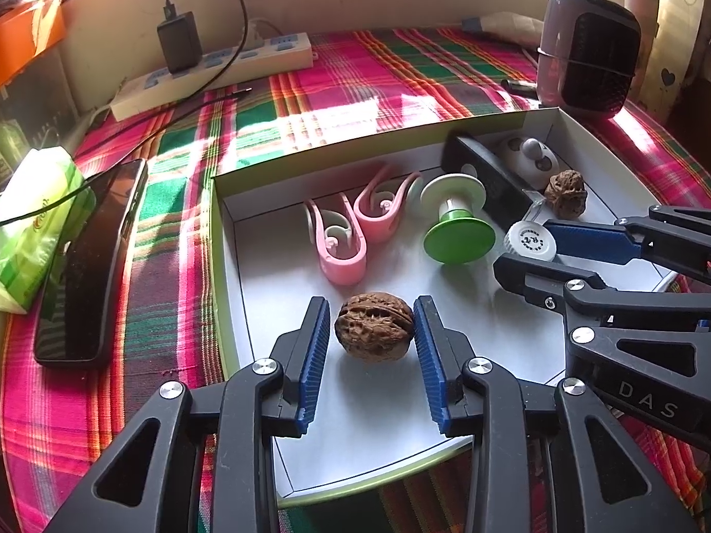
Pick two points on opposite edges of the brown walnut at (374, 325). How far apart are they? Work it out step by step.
Actual span ≈ 2.7 cm
Opposite edges: (374, 291), (374, 362)
Span in the image = 362 − 291 = 71 px
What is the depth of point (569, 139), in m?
0.197
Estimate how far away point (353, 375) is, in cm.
11.8
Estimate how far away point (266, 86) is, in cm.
28.8
